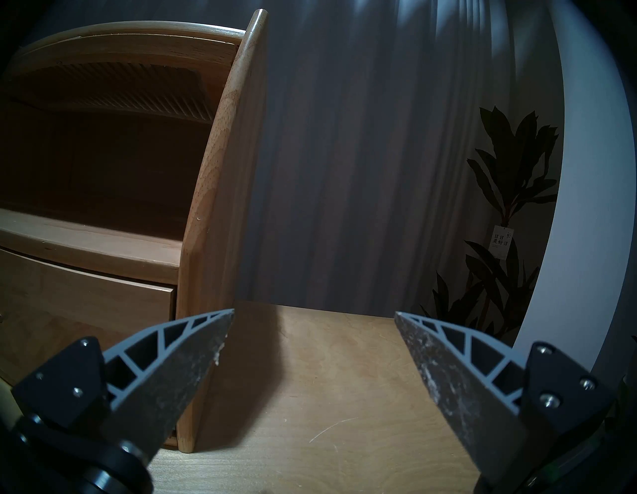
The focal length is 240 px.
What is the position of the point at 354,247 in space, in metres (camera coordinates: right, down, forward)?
(0.181, 0.008, 1.091)

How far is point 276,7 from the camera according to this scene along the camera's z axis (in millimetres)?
884

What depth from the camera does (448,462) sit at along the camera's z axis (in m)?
0.205

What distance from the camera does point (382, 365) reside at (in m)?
0.381

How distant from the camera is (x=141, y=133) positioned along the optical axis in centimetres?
42.3

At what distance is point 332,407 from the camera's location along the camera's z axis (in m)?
0.271

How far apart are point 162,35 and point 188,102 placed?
121 millimetres

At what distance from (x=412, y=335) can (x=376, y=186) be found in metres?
1.038

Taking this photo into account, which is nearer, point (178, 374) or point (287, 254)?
point (178, 374)

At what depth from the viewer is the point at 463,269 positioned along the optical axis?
119.2cm

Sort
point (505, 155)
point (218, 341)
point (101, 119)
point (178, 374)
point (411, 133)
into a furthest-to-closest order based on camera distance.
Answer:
point (411, 133), point (505, 155), point (101, 119), point (218, 341), point (178, 374)

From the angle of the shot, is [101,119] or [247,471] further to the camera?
[101,119]

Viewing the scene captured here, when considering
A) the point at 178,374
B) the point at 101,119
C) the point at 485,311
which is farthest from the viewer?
the point at 485,311

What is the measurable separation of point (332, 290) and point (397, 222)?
429 millimetres

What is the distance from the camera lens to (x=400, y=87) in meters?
1.005

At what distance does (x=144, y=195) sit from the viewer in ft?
1.451

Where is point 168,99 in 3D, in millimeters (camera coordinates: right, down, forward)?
(-182, -181, 268)

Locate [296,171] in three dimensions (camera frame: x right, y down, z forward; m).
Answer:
(-0.075, -0.310, 1.002)

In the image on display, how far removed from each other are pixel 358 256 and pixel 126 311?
1.010 metres

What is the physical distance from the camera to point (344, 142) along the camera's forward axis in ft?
3.308

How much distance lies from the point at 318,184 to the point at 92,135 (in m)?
0.778

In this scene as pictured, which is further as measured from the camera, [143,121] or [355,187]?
[355,187]

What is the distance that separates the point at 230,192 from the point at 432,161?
3.667 ft
